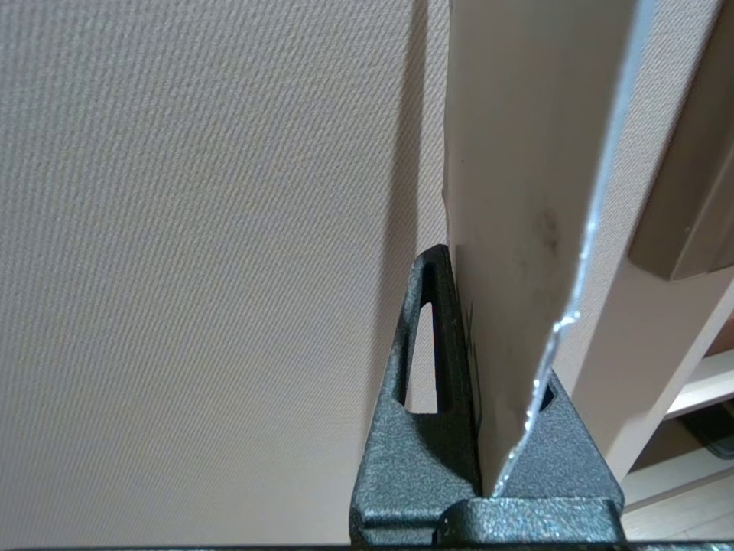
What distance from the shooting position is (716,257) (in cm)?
18.5

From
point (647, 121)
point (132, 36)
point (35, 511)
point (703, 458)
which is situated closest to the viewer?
point (132, 36)

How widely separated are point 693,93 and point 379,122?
10.3cm

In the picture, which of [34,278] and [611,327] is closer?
[34,278]

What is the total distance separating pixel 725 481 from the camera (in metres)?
0.927

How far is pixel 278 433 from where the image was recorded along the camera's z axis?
0.700 feet

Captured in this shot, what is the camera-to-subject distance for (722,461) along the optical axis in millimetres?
878

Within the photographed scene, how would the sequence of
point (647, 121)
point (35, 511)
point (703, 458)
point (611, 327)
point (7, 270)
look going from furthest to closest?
point (703, 458)
point (611, 327)
point (35, 511)
point (647, 121)
point (7, 270)

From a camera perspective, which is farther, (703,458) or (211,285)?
(703,458)

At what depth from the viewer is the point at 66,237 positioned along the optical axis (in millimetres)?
131

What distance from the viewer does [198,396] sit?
183 mm

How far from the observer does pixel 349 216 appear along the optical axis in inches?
5.90

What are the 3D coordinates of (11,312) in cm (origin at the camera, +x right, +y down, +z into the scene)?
(-9.4, 1.0, 14.0)

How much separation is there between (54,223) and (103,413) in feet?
0.254

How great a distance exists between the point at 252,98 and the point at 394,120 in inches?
1.43

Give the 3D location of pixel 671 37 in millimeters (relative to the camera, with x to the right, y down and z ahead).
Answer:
(89, -70, 139)

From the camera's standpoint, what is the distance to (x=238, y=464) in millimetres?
220

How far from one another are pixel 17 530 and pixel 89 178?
162mm

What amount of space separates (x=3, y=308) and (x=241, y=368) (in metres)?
0.070

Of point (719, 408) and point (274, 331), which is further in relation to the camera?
point (719, 408)

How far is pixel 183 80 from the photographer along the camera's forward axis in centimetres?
11.5

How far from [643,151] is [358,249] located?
104 mm

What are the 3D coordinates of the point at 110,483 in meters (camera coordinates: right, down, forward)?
(-0.100, 0.081, 0.202)
